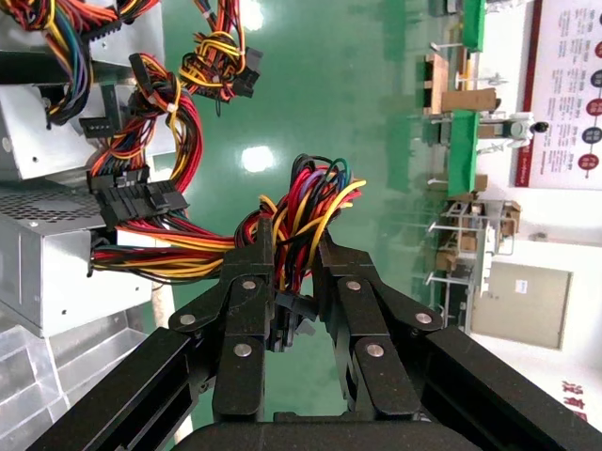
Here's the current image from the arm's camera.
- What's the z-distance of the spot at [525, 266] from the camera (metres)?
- 5.954 metres.
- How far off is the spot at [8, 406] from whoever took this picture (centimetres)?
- 40.7 centimetres.
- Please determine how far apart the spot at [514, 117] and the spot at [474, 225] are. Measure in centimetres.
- 143.7 centimetres.
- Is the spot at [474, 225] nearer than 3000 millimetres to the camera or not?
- No.
